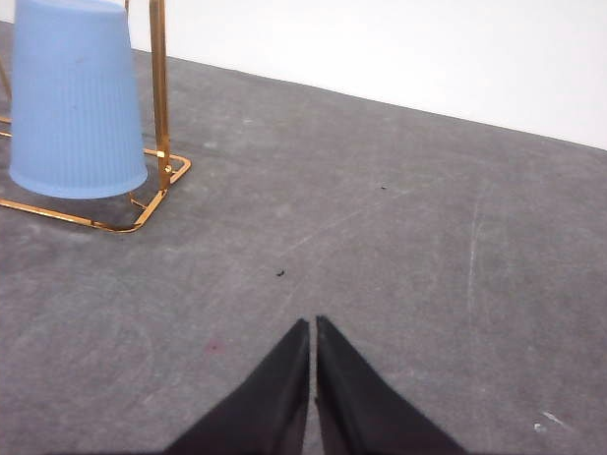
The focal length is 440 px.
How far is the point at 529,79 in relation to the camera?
24.80 inches

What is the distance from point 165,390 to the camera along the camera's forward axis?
228 millimetres

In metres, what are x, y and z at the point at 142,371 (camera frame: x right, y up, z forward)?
(-0.084, -0.075, 0.234)

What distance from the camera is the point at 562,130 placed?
0.659 metres

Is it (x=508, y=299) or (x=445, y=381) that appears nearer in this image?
(x=445, y=381)

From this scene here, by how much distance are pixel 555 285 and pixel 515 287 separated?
0.126 feet

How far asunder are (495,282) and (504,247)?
0.196ft

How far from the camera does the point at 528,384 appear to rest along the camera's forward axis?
0.876 ft

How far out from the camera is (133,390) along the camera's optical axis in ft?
0.738

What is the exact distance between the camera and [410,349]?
0.905 feet

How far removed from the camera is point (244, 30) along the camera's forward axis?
66.6cm

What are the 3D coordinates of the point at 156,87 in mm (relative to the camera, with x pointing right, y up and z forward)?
(-104, 99, 318)

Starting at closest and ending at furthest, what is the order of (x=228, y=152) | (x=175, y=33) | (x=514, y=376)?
(x=514, y=376)
(x=228, y=152)
(x=175, y=33)

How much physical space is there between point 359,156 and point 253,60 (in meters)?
0.289

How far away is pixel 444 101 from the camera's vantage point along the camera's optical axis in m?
0.668

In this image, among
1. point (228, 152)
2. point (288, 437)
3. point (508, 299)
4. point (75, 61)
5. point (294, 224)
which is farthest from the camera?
point (228, 152)

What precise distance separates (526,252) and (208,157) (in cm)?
31.1

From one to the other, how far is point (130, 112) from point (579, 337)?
1.112 ft

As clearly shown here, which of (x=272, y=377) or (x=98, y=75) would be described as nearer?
(x=272, y=377)

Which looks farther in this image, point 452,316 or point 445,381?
point 452,316

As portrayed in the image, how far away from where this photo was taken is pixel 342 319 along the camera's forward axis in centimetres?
28.8

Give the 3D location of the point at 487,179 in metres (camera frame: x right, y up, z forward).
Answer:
(0.212, 0.056, 0.510)
